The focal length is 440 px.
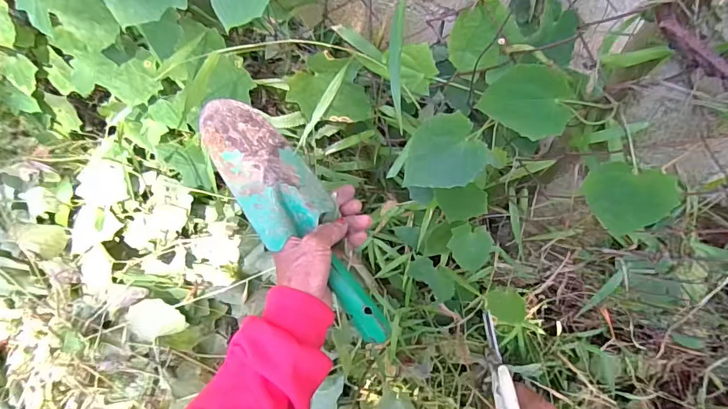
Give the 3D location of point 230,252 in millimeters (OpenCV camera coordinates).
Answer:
(-255, 91, 853)

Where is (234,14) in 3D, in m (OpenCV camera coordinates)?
(-0.103, -0.151, 0.350)

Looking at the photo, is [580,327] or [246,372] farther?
[580,327]

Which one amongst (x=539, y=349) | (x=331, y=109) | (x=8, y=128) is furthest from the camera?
(x=8, y=128)

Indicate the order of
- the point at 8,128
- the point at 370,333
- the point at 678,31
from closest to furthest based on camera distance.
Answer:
the point at 678,31, the point at 370,333, the point at 8,128

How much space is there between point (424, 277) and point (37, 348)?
0.748 metres

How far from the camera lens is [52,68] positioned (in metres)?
0.859

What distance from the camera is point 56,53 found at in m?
0.832

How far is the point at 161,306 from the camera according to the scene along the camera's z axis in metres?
0.720

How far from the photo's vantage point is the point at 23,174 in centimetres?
84.8

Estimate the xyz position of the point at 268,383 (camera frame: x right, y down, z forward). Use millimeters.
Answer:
(-65, 123, 307)

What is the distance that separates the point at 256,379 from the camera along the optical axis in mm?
307

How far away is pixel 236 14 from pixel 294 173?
0.136m

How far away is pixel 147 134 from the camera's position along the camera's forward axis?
745mm

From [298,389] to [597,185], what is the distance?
0.271 meters

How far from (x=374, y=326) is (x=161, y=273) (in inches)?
21.19

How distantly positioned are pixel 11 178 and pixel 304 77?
735 mm

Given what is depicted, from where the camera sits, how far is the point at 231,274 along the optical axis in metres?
0.819

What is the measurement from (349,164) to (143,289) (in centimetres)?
42.2

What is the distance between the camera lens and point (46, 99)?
3.002 feet

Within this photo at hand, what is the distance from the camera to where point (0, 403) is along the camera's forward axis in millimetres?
874

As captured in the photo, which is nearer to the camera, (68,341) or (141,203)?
(68,341)

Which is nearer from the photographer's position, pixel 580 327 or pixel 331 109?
pixel 331 109
